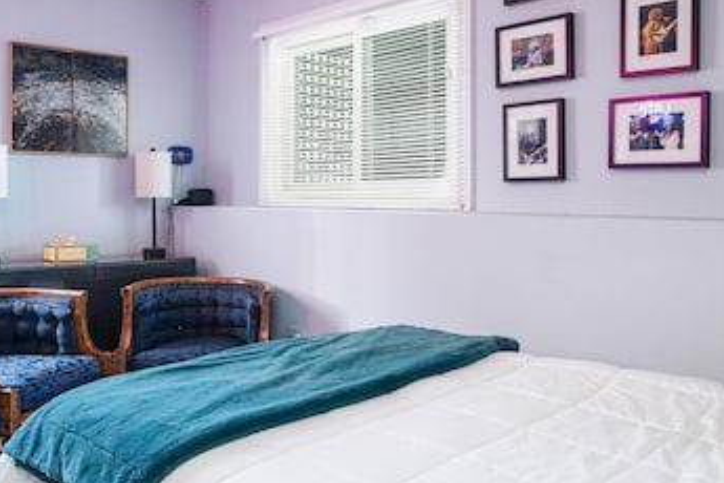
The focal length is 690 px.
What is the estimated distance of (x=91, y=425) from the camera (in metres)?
1.53

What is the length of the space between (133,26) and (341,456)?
11.6ft

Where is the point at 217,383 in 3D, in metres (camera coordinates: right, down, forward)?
(-0.38, 0.37, 1.81)

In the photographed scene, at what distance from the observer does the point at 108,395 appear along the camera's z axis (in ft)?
5.56

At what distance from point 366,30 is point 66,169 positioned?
1.90 m

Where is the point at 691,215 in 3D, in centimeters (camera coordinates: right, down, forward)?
(116, -10, 271)

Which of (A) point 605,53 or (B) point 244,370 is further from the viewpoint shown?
(A) point 605,53

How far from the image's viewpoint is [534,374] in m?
2.14

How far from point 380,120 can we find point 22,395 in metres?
2.21

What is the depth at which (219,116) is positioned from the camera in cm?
444

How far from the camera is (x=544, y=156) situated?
9.98 ft

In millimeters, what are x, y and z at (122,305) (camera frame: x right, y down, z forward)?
(-1292, 348, 3604)

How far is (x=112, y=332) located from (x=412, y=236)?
1675mm

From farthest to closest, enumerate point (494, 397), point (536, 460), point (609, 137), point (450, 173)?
point (450, 173), point (609, 137), point (494, 397), point (536, 460)

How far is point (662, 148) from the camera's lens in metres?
2.74

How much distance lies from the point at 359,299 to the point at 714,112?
1.67m

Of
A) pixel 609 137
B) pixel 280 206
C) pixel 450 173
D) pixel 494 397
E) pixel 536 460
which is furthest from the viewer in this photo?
pixel 280 206

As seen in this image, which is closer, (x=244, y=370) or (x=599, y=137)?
(x=244, y=370)

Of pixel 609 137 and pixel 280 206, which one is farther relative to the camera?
pixel 280 206

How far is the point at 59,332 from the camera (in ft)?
9.99

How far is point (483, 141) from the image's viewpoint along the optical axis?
325cm

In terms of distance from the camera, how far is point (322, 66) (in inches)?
155

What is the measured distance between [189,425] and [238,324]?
2.16 metres
